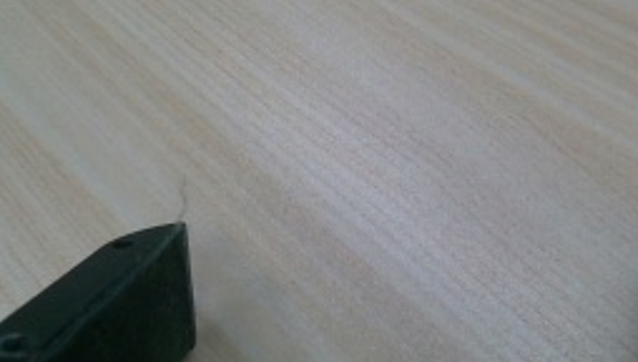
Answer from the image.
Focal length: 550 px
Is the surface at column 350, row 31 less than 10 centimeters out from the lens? No
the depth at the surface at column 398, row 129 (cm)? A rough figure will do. 12 centimeters
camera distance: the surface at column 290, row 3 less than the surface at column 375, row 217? No
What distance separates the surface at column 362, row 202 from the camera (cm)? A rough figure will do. 11 centimeters
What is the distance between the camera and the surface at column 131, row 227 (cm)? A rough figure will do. 11 centimeters
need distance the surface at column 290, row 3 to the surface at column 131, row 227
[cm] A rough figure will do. 7 centimeters
